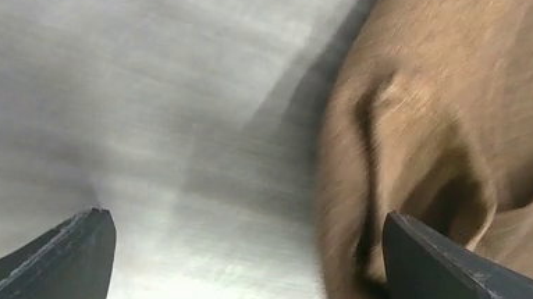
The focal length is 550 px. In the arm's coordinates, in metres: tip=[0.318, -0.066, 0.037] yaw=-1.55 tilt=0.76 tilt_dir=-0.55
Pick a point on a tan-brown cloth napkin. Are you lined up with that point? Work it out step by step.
Tan-brown cloth napkin: pixel (516, 102)
Spot straight below the gripper: (211, 200)
Error right in the image ~ 0.134 m
Error up in the image ~ 0.023 m
Image right, in the arm's axes = (cos(yaw), sin(yaw)) = (cos(-1.55), sin(-1.55)) = (0.021, -1.000)
Image up, in the arm's axes = (-sin(yaw), cos(yaw)) = (1.000, 0.021)
Move = error right * image right + error up * image up = 0.134 * (0.021, -1.000) + 0.023 * (1.000, 0.021) = (0.026, -0.134) m
New position = tip + move = (0.318, -0.066) + (0.026, -0.134) = (0.344, -0.200) m
Distance to move = sqrt(0.026**2 + (-0.134)**2) = 0.136 m
Lined up (within 0.02 m)? 0.136 >= 0.02, so no
